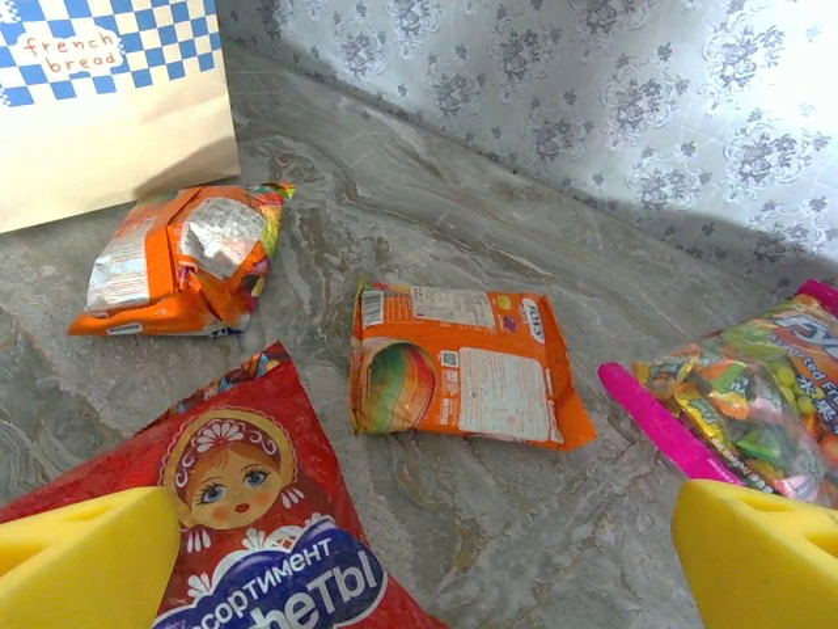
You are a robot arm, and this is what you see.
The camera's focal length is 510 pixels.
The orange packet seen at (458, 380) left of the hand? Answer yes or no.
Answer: no
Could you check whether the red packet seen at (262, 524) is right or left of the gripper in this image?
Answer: left
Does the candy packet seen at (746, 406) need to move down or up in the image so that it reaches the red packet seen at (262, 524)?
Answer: down
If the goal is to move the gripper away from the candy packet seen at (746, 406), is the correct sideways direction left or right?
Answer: left
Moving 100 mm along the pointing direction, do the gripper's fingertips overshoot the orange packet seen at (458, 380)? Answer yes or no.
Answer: no
